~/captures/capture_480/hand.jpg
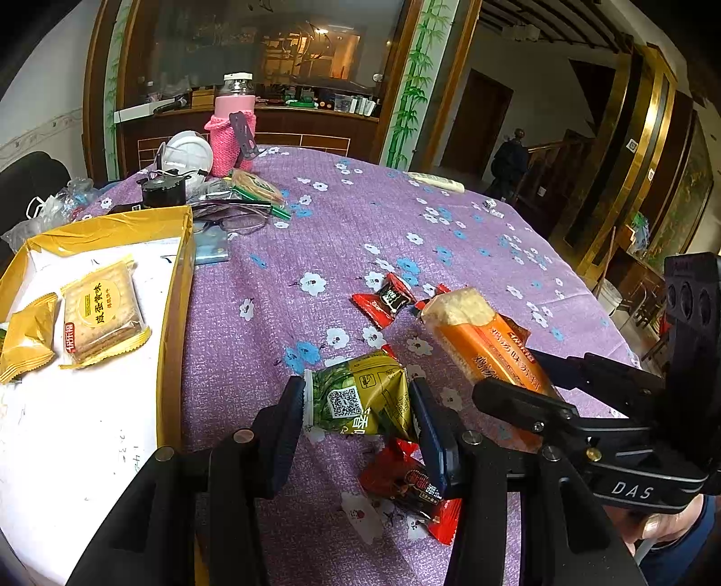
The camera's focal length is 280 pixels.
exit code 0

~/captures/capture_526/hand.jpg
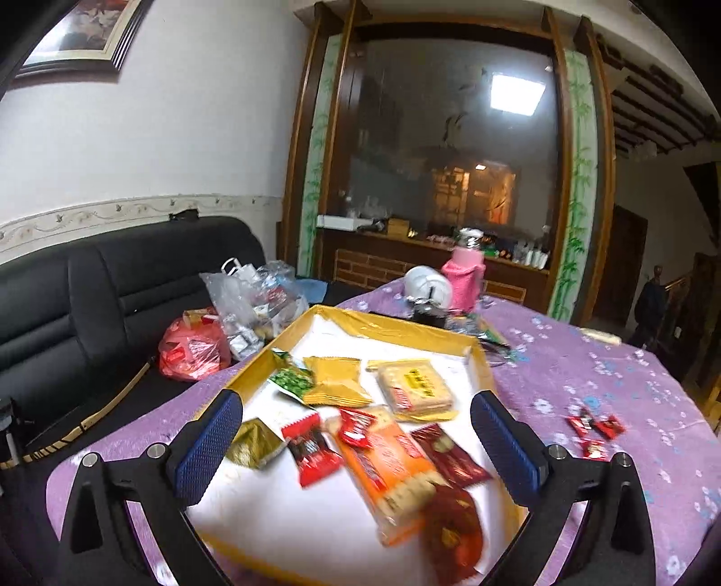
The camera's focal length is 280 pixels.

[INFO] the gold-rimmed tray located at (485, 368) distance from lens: 0.284 meters
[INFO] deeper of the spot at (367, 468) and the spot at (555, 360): the spot at (555, 360)
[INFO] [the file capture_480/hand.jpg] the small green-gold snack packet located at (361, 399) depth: 0.101 meters
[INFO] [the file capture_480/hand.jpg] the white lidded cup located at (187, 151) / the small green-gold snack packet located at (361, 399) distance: 0.417 meters
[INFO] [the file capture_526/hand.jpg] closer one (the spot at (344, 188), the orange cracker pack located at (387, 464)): the orange cracker pack located at (387, 464)
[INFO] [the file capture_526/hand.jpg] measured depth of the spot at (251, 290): 1.046 meters
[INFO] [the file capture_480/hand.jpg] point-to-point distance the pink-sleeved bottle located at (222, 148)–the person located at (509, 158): 3.108 meters
